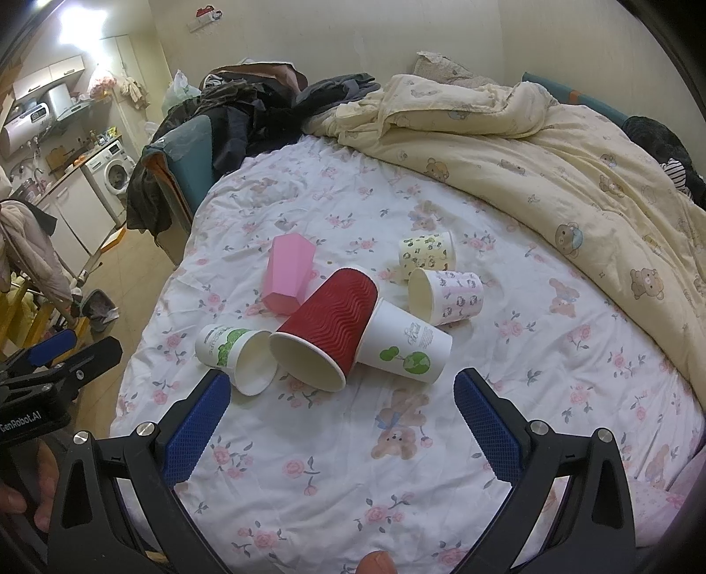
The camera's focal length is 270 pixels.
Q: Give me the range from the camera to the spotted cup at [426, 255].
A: 12.5 inches
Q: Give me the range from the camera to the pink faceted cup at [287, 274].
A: 13.1 inches
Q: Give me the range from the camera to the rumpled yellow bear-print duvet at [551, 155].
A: 16.3 inches
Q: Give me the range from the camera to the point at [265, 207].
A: 21.4 inches
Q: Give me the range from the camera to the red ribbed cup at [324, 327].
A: 9.6 inches
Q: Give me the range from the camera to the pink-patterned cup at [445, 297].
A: 10.3 inches
